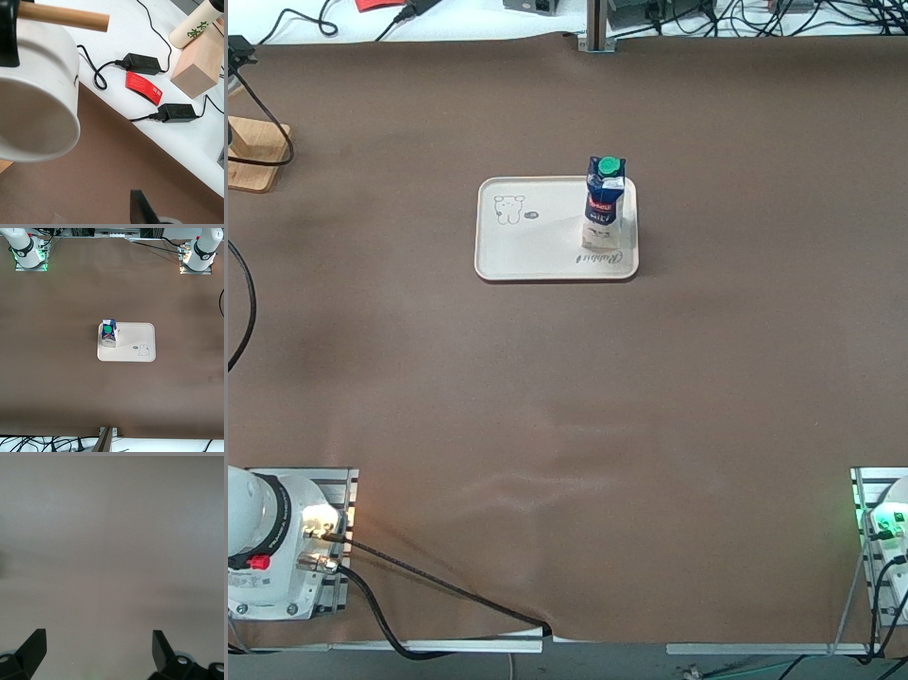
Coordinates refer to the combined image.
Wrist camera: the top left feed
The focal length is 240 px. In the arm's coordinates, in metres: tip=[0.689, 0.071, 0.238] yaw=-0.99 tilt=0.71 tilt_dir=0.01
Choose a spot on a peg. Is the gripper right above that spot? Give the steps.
Peg: at (62, 16)
Spot straight below the gripper: (4, 217)
Gap right in the image ~ -0.030 m (measured parallel to the ground, though from here the point appears right of the landing spot)
Gap up in the image ~ 0.085 m
Image right, in the arm's axes = (cos(yaw), sin(yaw)) = (cos(-0.99), sin(-0.99)) = (0.549, -0.836)
Image up, in the arm's axes = (-sin(yaw), cos(yaw)) = (0.836, 0.549)
Move = gap right * image right + gap up * image up = -0.030 * (0.549, -0.836) + 0.085 * (0.836, 0.549) = (0.055, 0.072) m
Goal = tip + move = (0.689, 0.071) + (0.055, 0.072) = (0.744, 0.143) m
Distance to move = sqrt(0.055**2 + 0.072**2) = 0.091 m
Lined up (within 0.02 m)? 0.091 >= 0.02, so no
